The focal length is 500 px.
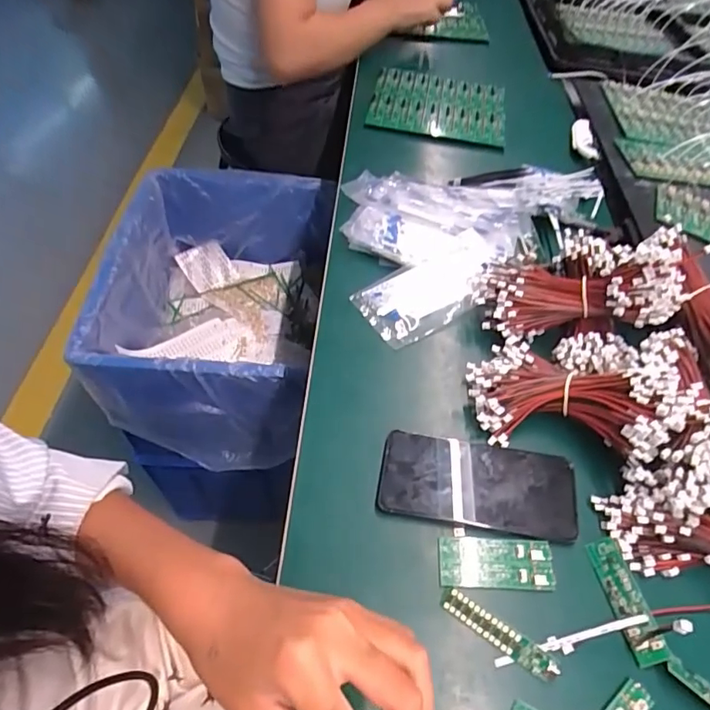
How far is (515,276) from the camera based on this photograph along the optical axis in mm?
470

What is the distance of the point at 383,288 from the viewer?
51.0 centimetres

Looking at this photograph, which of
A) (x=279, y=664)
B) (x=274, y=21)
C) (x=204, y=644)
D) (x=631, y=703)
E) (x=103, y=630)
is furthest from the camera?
(x=274, y=21)

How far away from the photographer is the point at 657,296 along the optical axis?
0.42 m

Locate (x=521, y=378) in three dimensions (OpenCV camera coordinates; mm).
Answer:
(142, 20, 418)

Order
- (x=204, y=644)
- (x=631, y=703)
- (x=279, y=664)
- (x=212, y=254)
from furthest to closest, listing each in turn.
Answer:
1. (x=212, y=254)
2. (x=631, y=703)
3. (x=204, y=644)
4. (x=279, y=664)

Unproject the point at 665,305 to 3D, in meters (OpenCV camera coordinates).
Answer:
(0.276, -0.044, 0.429)

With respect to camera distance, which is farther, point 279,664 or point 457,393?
point 457,393

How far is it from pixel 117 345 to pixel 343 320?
39.1cm

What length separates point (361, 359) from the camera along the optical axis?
0.47 meters

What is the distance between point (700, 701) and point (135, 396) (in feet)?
2.10

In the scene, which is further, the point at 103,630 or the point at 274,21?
the point at 274,21

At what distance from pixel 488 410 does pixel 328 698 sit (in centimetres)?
26.4

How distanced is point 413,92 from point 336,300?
42.6 cm

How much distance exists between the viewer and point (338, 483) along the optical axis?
0.39 m

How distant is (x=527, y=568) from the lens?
14.04 inches

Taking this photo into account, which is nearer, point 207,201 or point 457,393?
point 457,393

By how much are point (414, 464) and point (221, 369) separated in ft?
1.05

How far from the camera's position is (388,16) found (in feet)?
2.71

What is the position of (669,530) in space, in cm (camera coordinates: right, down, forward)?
(23.2, 13.0, 35.1)

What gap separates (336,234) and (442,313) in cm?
14.8

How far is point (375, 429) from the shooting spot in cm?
41.8

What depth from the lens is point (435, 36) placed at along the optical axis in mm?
865
